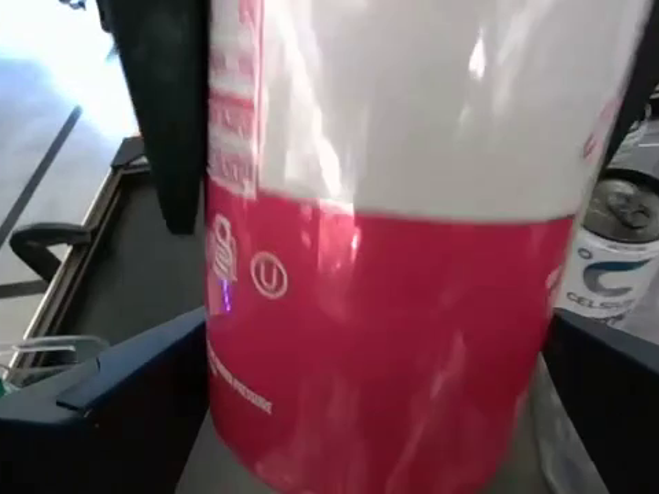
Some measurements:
The lateral shift required before the jaws line up with the soda can @ column 630, row 231 is 13 cm right.
To be level with the soda can @ column 630, row 231, the gripper must still advance 12 cm.
